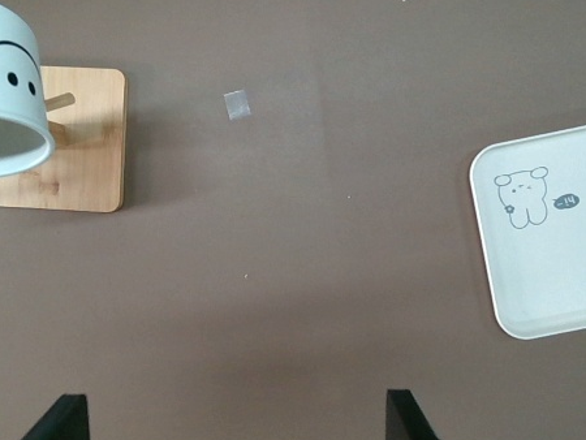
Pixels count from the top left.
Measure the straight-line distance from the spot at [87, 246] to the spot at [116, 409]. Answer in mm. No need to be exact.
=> 190
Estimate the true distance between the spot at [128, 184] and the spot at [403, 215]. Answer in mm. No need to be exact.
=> 310
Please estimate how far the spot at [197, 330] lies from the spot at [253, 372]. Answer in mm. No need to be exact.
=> 80
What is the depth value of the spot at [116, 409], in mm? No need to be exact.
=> 574
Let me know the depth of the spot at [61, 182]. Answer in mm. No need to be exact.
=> 554
